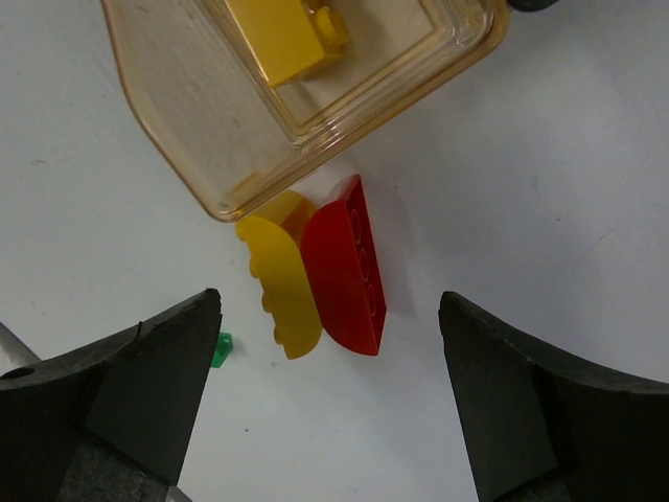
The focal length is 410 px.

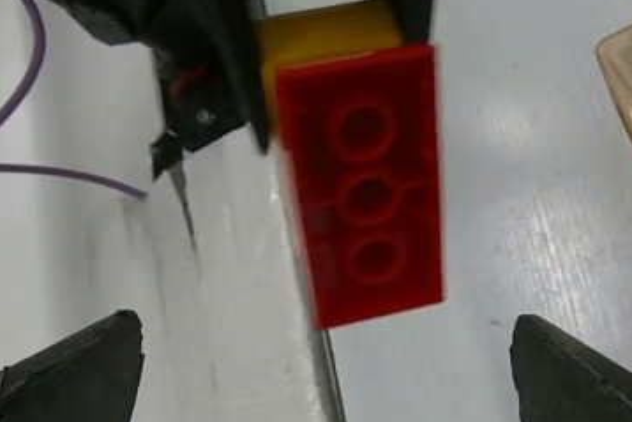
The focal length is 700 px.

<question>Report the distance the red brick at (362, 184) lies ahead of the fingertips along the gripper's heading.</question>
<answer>2.0 centimetres</answer>
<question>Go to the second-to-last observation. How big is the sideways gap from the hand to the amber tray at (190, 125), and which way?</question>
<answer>left by 3.6 centimetres</answer>
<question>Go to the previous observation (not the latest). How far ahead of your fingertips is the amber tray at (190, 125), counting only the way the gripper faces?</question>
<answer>1.4 centimetres</answer>
